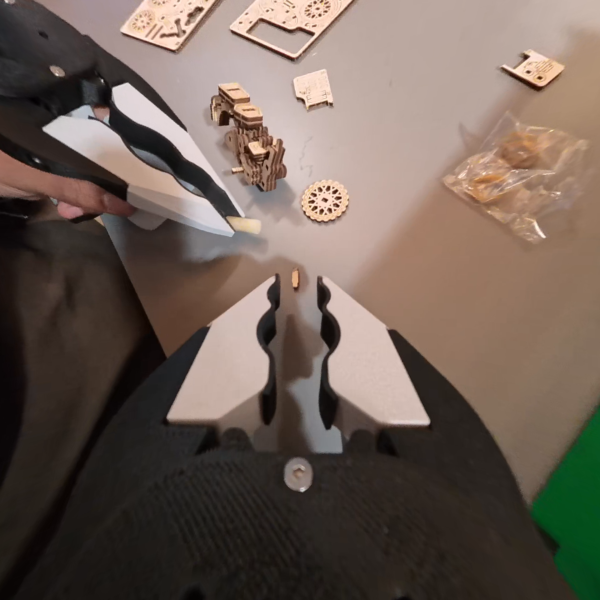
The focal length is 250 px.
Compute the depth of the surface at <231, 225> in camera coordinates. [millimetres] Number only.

176

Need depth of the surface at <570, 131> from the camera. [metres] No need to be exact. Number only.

0.16

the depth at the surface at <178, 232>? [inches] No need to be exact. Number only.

8

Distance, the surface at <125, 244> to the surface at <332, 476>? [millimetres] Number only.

231

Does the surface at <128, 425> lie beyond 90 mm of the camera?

nope

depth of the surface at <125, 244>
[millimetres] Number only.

207

